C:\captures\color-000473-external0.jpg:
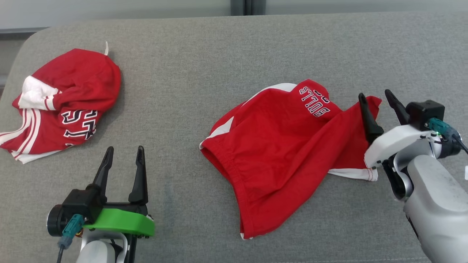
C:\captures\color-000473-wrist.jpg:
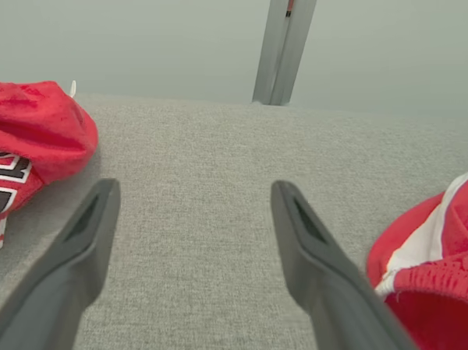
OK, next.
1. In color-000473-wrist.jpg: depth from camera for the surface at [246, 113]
41.0 centimetres
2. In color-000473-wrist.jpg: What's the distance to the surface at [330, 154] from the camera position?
34.8 centimetres
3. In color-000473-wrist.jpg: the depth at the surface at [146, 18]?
63.5 centimetres
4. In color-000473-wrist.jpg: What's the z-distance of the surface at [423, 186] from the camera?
32.5 centimetres
